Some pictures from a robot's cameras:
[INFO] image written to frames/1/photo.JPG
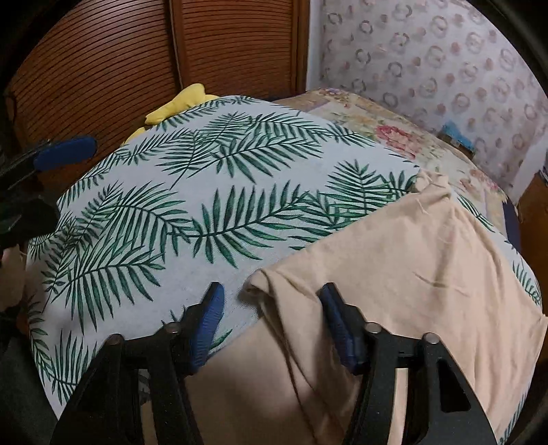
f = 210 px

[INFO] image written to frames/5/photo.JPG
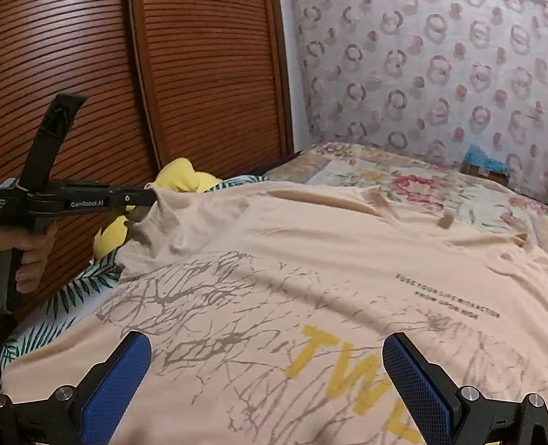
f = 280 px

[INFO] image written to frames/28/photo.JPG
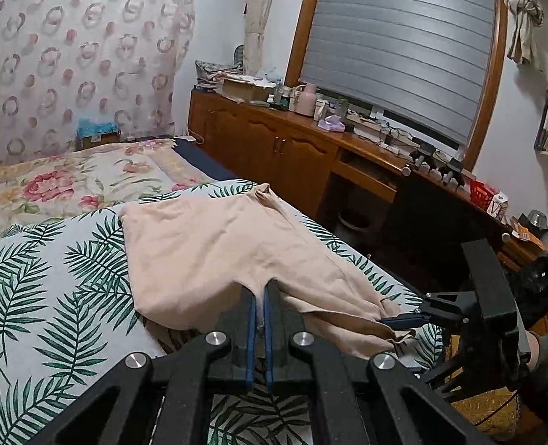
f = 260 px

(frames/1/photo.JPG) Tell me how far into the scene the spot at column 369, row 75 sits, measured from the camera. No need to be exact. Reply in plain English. That's 139cm.
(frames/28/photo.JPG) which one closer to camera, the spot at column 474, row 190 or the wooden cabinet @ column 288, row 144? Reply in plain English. The spot at column 474, row 190 is closer.
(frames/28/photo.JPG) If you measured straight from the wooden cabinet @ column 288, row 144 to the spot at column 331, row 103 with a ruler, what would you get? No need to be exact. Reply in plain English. 51cm or so.
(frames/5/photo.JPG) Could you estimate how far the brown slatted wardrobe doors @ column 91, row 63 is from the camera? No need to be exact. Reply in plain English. The depth is 58cm.
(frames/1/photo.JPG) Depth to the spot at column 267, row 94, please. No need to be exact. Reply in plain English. That's 95cm.
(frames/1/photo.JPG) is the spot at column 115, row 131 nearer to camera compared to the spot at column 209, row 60 Yes.
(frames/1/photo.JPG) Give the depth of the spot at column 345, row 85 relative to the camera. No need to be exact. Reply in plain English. 163cm, roughly.
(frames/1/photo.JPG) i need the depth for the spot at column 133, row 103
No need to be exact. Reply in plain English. That's 51cm.
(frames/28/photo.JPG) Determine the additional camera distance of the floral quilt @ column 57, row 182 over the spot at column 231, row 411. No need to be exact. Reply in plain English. 65cm more distance.
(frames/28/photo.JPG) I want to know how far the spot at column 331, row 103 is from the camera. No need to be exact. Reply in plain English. It's roughly 167cm from the lens.
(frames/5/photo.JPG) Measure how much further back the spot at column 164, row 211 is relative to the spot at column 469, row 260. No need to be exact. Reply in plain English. Close to 10cm.
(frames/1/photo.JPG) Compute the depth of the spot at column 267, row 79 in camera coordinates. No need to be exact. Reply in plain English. 88cm.
